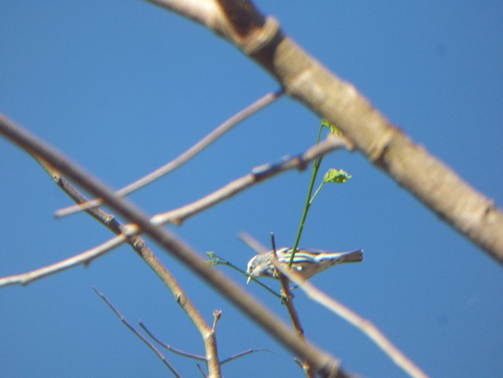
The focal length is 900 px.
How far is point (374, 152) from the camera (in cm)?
81.7
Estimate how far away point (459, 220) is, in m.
0.795
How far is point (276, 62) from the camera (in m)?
0.826
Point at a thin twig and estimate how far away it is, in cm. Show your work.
Position in the image: (182, 156)
Edge pixels: (56, 216), (283, 93)
Size in the image = sqrt((283 - 56)**2 + (216 - 93)**2) = 258 px
Actual size ~ 24.0 cm
Depth = focal length * actual size / size in the image = 900 * 24.0 / 258 = 83.7 cm
